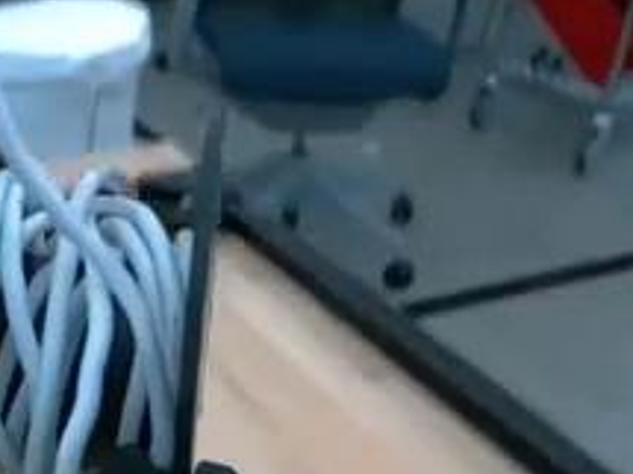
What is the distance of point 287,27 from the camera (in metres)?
2.272

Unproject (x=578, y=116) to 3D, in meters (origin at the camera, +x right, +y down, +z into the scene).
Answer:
(0.828, -0.385, 3.500)

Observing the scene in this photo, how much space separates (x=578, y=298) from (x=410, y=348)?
1.842 metres

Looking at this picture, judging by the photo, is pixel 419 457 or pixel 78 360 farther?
pixel 419 457

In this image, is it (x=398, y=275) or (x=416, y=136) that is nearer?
(x=398, y=275)

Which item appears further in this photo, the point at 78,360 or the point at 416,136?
the point at 416,136

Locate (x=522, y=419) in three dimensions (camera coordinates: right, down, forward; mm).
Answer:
(104, 97, 532)

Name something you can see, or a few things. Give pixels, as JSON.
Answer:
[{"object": "wound cord", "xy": [86, 437]}]

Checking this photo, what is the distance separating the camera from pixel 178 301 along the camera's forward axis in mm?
119

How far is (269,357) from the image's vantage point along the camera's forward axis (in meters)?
0.582

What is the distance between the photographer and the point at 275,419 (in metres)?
0.524

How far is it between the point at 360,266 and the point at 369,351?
1.686 metres

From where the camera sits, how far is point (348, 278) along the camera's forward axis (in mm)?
657

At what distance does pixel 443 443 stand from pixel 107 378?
0.429 meters

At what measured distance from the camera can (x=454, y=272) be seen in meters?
2.401

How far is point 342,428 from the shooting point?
0.528 m

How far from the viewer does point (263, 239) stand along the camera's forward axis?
69.8 centimetres

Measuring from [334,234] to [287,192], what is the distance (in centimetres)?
15.1
